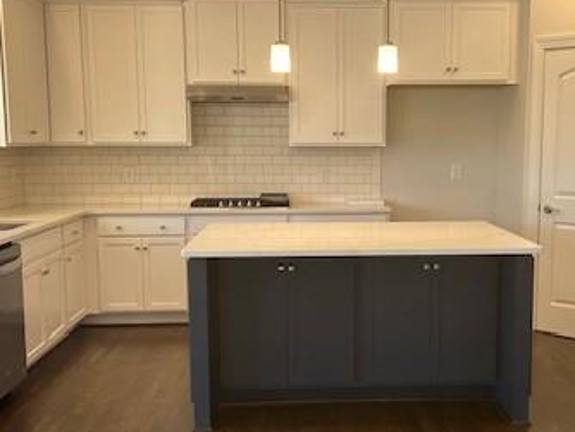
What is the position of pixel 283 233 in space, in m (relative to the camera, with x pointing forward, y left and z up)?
(4.25, 0.02, -0.10)

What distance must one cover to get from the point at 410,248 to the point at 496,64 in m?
2.79

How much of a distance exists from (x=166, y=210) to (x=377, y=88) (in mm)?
1885

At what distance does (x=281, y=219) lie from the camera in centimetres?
595

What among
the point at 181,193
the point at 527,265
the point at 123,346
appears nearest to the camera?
the point at 527,265

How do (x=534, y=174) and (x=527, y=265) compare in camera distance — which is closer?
(x=527, y=265)

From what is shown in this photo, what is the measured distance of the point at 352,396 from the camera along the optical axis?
4.15 m

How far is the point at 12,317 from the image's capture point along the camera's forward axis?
14.3 feet

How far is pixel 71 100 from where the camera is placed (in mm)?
6146

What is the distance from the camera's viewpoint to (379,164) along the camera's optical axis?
255 inches

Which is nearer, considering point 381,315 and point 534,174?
point 381,315

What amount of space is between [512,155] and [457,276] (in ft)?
7.58

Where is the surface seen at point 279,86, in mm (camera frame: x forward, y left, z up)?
(6111, 52, 991)

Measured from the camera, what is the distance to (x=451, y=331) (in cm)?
403

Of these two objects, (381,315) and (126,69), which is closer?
(381,315)

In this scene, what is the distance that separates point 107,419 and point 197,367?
63cm

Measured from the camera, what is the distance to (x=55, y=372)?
4934 mm

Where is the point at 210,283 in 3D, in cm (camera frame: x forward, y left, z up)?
(395, 38, -34)

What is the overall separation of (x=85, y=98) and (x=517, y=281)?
3.78 m

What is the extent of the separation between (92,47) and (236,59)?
3.59ft

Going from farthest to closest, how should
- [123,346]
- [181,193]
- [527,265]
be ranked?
[181,193]
[123,346]
[527,265]

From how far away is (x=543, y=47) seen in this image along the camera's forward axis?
18.0 feet

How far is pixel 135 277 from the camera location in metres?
6.01
